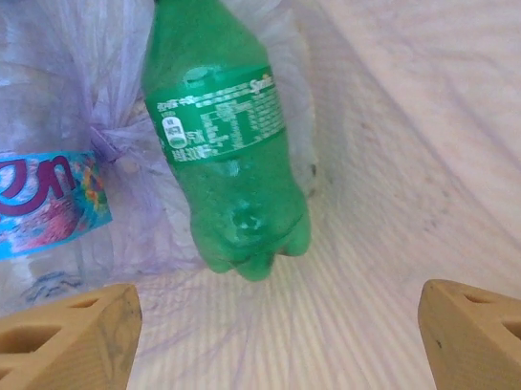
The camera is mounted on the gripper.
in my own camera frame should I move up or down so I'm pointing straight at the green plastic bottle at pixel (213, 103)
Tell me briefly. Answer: Looks like up.
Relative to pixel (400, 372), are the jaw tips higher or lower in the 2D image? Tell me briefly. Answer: The jaw tips are higher in the 2D image.
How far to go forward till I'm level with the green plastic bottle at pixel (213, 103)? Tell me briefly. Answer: 8.2 centimeters in the pointing direction.
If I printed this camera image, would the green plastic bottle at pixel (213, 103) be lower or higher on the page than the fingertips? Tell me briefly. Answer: The green plastic bottle at pixel (213, 103) is higher in the camera image.
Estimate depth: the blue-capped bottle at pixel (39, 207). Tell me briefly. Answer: Depth: 14.7 centimeters.
